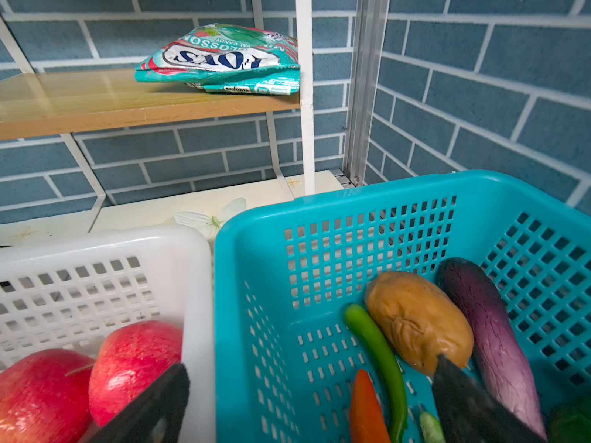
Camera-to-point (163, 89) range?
24.0 cm.
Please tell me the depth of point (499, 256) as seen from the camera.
Somewhere near 21.9 cm.
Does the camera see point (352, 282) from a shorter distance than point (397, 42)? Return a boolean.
True
